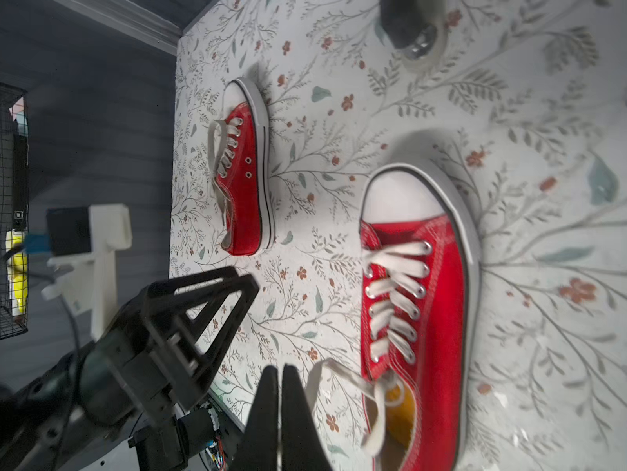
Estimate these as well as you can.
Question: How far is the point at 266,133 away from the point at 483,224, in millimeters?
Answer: approximately 286 mm

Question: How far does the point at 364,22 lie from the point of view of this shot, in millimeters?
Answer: approximately 288 mm

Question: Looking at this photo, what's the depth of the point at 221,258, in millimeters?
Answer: approximately 483 mm

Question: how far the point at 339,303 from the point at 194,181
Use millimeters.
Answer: approximately 416 mm

